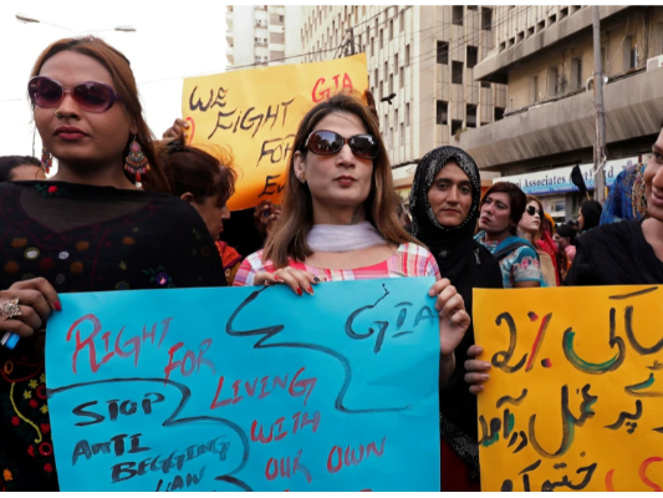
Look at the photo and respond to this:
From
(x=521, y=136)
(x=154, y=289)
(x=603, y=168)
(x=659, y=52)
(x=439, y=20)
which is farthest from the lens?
(x=439, y=20)

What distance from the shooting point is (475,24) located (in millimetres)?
37860

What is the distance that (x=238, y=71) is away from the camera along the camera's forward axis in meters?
3.89

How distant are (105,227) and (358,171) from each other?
0.78m

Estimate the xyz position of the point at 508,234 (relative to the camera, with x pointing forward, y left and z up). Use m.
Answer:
(4.41, -1.24, 0.10)

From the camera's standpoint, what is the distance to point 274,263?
1934 millimetres

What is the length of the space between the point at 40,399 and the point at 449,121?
1513 inches

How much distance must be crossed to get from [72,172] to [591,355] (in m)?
1.49

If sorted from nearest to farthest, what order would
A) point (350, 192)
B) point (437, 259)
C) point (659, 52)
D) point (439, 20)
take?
1. point (350, 192)
2. point (437, 259)
3. point (659, 52)
4. point (439, 20)

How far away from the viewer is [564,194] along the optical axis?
922 inches

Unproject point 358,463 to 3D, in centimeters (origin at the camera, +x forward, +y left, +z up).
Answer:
(165, -7, -56)

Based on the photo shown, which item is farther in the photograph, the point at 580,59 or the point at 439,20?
the point at 439,20

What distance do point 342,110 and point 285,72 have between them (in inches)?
80.0

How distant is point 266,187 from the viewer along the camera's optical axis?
3713mm

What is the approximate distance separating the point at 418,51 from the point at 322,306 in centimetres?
3868

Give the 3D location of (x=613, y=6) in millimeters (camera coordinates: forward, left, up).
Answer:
(21772, -9804, 8400)

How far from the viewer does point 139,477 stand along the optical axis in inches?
63.2

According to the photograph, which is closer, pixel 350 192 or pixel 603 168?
pixel 350 192

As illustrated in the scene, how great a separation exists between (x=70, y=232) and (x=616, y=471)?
5.11 ft

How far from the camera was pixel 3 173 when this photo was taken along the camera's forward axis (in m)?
3.19

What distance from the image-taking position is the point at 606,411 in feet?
5.54

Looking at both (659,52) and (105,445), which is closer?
(105,445)

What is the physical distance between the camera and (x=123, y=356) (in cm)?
163
